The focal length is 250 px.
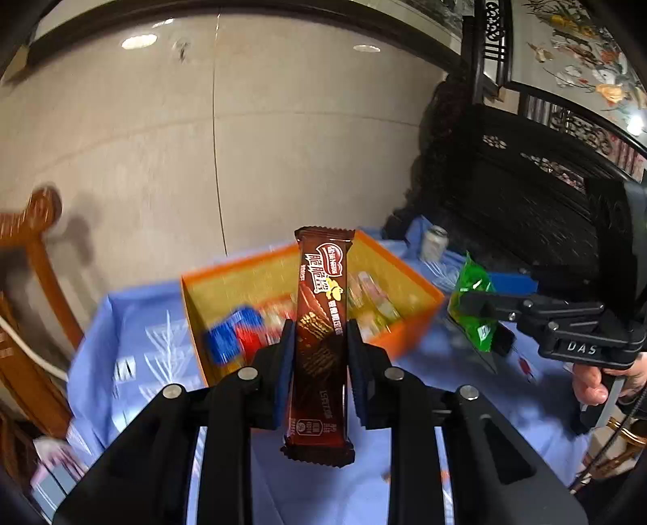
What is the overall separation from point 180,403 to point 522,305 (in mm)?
180

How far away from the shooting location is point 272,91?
355mm

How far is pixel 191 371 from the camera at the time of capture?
325mm

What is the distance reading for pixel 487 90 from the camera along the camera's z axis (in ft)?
1.705

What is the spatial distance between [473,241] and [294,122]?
0.513 m

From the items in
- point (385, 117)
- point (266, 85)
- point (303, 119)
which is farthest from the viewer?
point (385, 117)

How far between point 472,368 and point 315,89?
58.6 centimetres

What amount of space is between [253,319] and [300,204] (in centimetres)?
27.8

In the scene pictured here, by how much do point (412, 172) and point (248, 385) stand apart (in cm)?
69.0

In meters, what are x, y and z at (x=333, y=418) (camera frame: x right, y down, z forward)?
(0.006, 0.066, 0.093)

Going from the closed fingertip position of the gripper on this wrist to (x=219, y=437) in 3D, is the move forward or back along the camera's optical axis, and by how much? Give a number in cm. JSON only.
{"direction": "back", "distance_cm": 8.0}

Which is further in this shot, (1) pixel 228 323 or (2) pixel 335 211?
(2) pixel 335 211

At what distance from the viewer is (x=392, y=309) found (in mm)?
426

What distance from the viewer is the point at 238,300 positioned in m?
0.412

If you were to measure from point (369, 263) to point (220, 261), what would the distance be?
306 millimetres

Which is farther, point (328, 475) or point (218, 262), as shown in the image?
point (218, 262)

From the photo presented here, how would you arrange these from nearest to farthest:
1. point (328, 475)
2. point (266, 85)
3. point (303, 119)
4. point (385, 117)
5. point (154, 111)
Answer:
point (328, 475) → point (154, 111) → point (266, 85) → point (303, 119) → point (385, 117)

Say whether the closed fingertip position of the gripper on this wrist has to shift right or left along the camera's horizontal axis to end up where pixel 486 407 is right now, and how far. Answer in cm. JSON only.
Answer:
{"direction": "right", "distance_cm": 5.3}

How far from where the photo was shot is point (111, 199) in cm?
31.2

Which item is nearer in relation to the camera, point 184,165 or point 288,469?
point 288,469

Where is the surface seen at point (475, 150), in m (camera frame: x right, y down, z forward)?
(0.395, -0.294, 0.493)

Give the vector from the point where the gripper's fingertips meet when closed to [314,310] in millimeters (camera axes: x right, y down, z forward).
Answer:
(-2, -13, -12)

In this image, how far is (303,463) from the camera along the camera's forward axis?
0.776 ft

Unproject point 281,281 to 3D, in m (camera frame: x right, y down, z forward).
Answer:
(-0.068, 0.027, 0.442)

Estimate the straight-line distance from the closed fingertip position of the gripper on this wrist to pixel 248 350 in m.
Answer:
0.180

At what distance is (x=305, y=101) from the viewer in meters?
0.395

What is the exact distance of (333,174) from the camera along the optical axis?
518 millimetres
